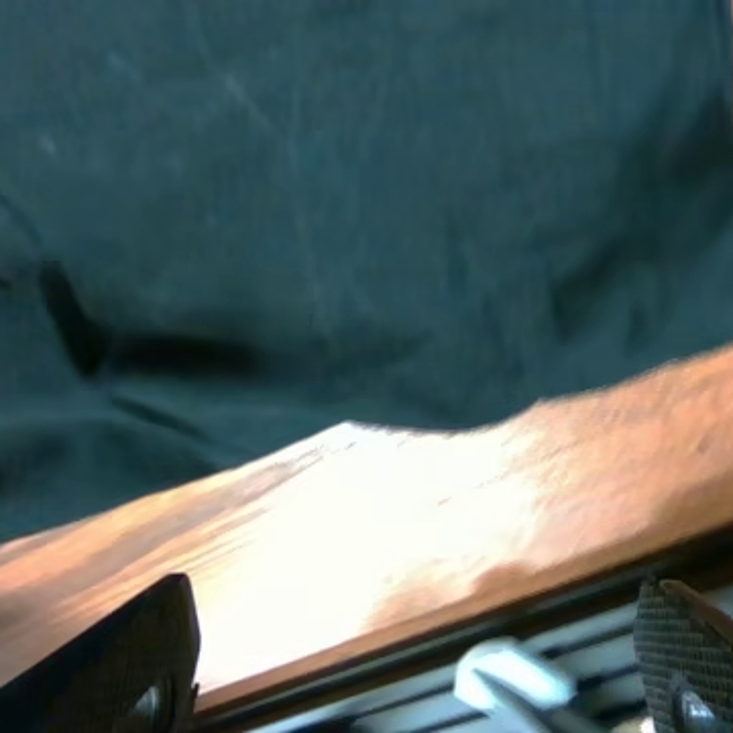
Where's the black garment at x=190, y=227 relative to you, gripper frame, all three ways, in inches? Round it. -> left by 3 inches, up by 1 inch and forward by 4 inches
